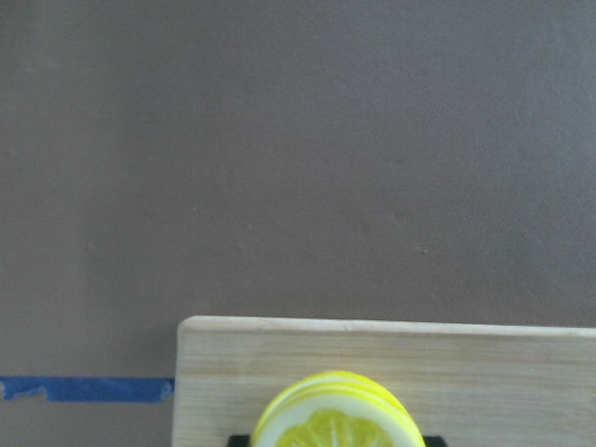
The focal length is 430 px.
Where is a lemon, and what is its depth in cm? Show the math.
Position in the image: (331, 409)
Endpoints: (265, 409), (404, 409)
Size in pixels = 404 − 265 = 139 px
Real size ≈ 4.6 cm
Distance = focal length × real size / size in pixels = 430 × 4.6 / 139 = 14.2 cm
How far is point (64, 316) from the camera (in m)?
0.188
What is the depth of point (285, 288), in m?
0.183
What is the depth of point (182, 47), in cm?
19.6
